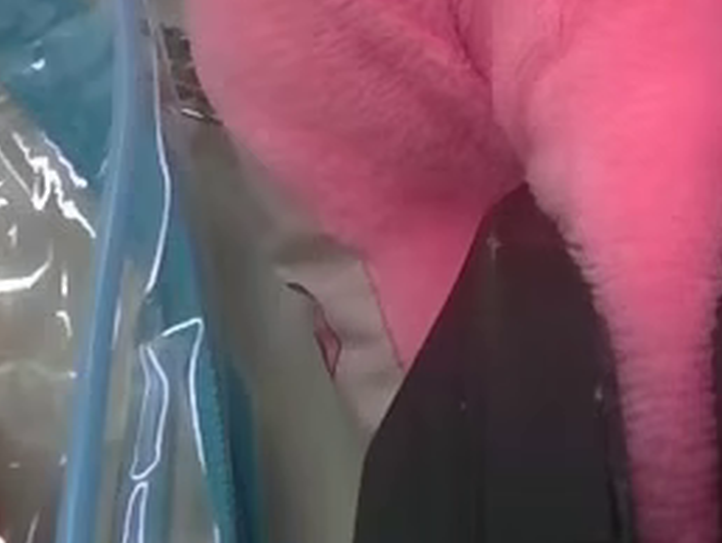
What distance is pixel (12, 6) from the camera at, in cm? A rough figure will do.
15 centimetres

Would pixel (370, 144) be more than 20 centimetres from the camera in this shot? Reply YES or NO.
NO

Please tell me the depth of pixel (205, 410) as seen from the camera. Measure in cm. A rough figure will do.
13 centimetres

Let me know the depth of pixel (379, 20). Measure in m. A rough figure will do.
0.08 metres

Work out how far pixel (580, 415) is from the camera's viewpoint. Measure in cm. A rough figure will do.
6 centimetres

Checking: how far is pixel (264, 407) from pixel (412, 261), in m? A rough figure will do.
0.05 metres

